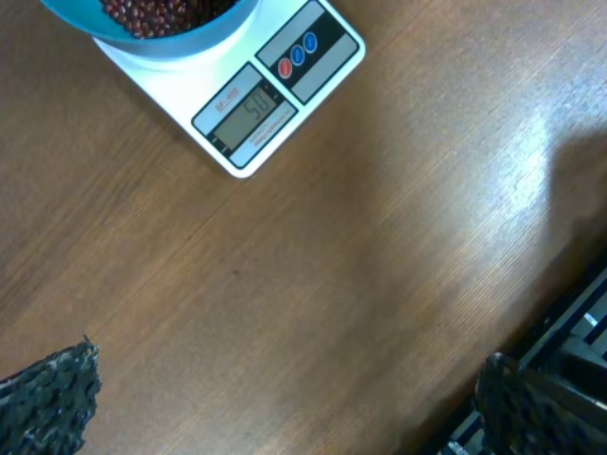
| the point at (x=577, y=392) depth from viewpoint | 31.0 centimeters |
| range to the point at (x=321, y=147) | 34.6 centimeters |
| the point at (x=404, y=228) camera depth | 34.8 centimeters |
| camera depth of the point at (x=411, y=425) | 34.5 centimeters |
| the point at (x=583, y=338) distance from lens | 33.6 centimeters |
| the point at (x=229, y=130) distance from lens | 32.5 centimeters |
